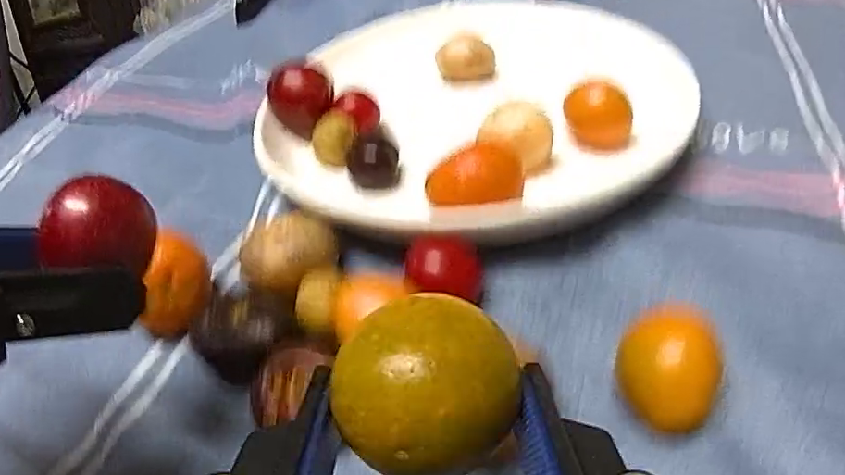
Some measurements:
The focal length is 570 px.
1. Measure how far the plate at 549,43 and the red fruit at 96,219 are from each other. Measure in cm. No need to be exact.
33 centimetres.
2. Measure how far the tan round fruit at 426,386 and the orange-yellow fruit at 667,366 are from each other. Measure in cm. No need to be exact.
10 centimetres.
3. Across, is the tan round fruit at 426,386 bigger than 2 centimetres? Write 1 for yes and 0 for no.
1
4. Could you estimate how far the tan round fruit at 426,386 is from the camera? Measure in cm. No need to be exact.
10 centimetres.
